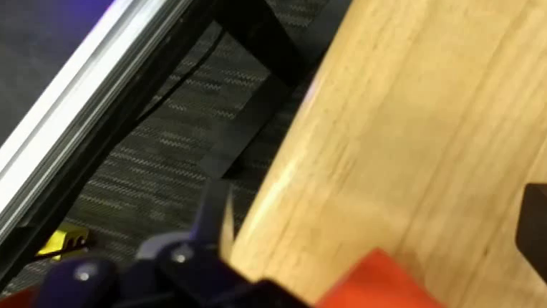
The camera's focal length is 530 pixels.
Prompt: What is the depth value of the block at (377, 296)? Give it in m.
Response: ~0.143 metres

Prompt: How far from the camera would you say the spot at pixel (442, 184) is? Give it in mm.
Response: ~180 millimetres

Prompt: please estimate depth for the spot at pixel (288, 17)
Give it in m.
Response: ~1.267 metres

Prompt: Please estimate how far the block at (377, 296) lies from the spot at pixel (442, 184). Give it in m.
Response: ~0.055 metres

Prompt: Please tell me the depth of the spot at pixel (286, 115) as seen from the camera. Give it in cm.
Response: ~124.4 centimetres

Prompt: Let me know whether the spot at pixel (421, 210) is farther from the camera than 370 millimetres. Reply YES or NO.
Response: NO

